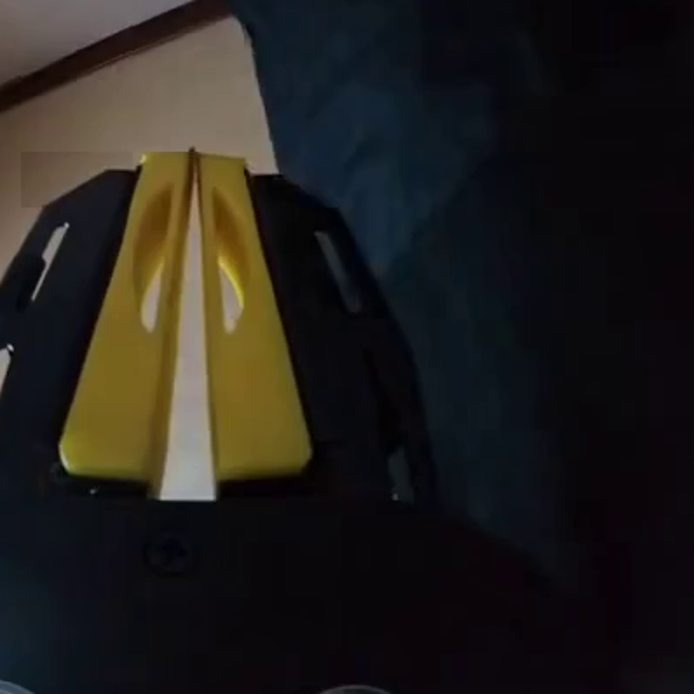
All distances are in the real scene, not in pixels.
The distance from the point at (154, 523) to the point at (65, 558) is 11 mm.
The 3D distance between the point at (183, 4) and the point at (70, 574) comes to 1346 mm.
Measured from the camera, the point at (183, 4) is 994 mm away.
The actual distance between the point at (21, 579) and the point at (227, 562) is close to 24 mm.
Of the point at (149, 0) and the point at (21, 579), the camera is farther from the point at (149, 0).
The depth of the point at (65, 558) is 51 mm.
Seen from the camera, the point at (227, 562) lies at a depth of 56 mm.
